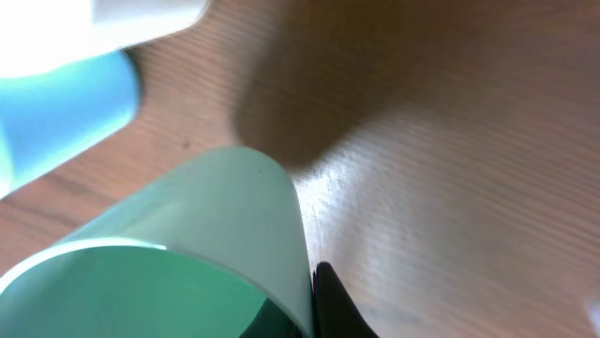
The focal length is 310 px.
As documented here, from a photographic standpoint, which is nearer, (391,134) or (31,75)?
(31,75)

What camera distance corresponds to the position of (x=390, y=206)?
0.557 ft

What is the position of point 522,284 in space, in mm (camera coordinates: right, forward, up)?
(124, 169, -64)

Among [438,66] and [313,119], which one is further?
[313,119]

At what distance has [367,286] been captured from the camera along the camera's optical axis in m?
0.198

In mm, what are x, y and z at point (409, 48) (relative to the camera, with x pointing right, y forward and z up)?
(47, 135, 54)

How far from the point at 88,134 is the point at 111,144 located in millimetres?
58

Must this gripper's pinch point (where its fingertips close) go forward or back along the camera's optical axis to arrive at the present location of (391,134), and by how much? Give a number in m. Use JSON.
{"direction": "forward", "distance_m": 0.058}

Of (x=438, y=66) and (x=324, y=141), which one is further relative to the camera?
(x=324, y=141)

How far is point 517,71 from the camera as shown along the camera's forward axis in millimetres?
128

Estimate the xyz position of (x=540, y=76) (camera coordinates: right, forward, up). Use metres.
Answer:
(0.100, 0.127, 0.039)

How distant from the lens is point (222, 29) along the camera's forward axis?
0.498 feet

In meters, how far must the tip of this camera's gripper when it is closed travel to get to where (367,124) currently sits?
0.088

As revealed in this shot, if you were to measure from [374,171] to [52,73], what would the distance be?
0.152 m

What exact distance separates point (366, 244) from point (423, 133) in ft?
0.246

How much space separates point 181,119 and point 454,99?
14.7cm

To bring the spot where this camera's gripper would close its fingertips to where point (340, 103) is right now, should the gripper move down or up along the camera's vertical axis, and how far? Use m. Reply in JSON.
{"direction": "up", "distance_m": 0.067}

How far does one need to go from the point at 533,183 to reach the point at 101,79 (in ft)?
0.712

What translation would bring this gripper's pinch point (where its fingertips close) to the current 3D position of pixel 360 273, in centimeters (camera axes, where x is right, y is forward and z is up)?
(3.8, 10.0, -3.3)

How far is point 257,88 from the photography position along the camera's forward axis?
160 millimetres

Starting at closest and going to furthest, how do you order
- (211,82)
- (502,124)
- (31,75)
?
(31,75), (502,124), (211,82)

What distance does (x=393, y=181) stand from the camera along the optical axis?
0.163m

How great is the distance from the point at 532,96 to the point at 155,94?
0.630ft

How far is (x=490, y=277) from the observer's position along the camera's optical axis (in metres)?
0.173

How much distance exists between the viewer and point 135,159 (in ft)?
0.661

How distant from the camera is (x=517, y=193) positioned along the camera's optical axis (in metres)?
0.150

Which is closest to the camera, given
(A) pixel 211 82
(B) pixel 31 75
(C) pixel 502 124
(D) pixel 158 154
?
(B) pixel 31 75
